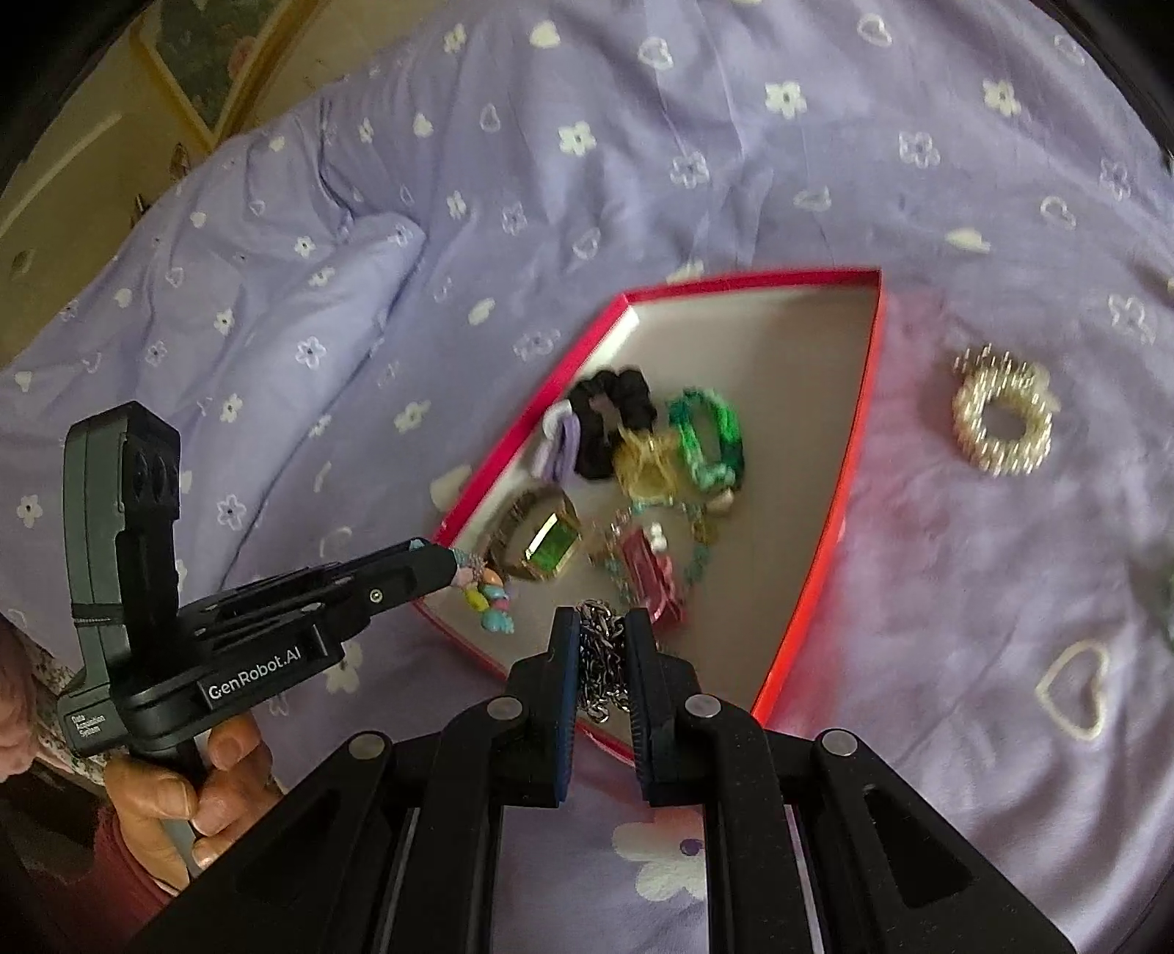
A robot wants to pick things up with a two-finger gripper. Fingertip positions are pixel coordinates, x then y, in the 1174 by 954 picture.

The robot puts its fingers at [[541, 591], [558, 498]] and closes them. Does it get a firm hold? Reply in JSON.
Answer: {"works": false, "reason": "slips"}

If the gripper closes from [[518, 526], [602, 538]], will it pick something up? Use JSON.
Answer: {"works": true}

